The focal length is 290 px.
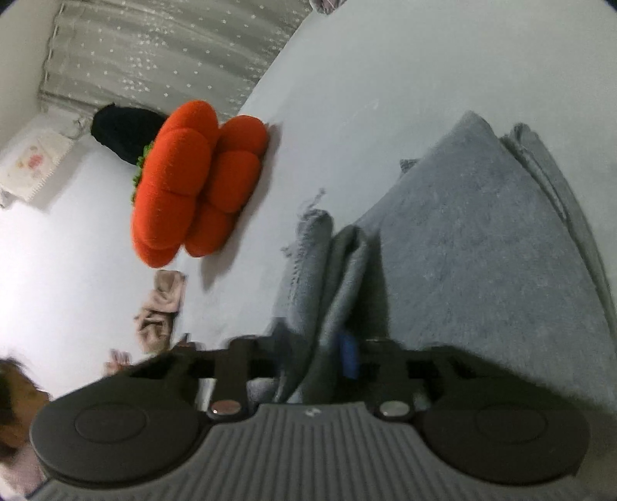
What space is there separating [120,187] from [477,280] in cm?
253.4

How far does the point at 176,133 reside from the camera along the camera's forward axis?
441 mm

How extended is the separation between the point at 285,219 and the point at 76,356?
5.686ft

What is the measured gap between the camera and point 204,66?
1752mm

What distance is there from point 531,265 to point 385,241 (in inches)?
3.23

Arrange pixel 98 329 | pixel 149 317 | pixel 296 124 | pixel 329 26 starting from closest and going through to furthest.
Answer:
pixel 296 124, pixel 329 26, pixel 149 317, pixel 98 329

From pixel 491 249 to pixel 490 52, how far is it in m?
0.17

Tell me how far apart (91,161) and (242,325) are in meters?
2.48

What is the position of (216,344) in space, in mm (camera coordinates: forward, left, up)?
(446, 158, -146)

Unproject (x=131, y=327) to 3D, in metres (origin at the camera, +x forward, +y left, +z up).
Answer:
(1.541, 1.145, -0.450)

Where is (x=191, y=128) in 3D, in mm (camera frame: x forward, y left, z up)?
(456, 218, 235)

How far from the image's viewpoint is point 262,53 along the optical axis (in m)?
1.73

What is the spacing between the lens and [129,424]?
0.04m

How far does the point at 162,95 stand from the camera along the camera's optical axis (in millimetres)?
1883

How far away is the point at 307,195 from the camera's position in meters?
0.33

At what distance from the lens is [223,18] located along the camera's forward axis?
4.817 feet

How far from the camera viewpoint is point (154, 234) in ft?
1.56

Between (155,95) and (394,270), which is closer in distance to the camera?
(394,270)

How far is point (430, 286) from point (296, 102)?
510mm

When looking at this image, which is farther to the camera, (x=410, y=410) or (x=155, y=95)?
(x=155, y=95)

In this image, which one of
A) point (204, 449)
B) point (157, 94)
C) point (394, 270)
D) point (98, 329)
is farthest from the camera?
point (157, 94)

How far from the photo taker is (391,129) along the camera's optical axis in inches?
9.19

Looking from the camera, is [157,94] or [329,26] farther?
[157,94]
